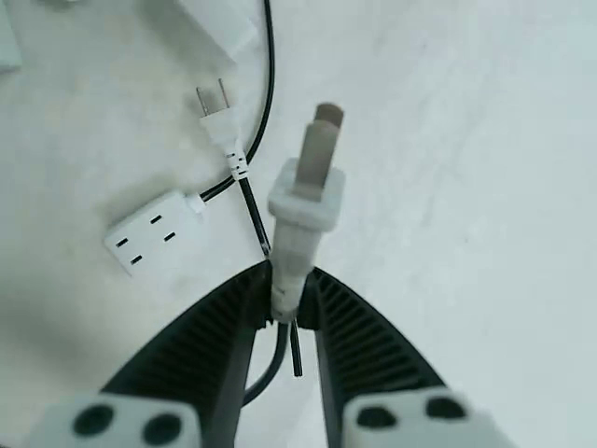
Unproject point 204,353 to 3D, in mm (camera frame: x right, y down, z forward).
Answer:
(-19, 30, 93)

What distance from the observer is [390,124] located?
0.245 metres

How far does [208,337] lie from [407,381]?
0.147 feet

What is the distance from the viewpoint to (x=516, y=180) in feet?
0.854

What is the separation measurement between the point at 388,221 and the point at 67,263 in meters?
0.190

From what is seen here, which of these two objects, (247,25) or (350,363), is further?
(247,25)

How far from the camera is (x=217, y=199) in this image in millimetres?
245

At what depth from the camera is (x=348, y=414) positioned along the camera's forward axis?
0.075m

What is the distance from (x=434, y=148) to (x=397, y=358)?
0.185 m

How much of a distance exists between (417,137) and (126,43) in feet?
0.550

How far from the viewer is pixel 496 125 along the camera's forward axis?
0.251 m

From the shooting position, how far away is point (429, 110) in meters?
0.246

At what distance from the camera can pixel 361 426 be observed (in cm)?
7.3

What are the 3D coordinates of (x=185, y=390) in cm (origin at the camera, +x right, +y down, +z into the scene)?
(-2.1, 3.4, 8.3)

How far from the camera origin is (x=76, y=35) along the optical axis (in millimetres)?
218

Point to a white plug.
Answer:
(308, 192)

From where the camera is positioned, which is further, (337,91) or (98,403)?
(337,91)

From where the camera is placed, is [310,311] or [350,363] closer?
[350,363]
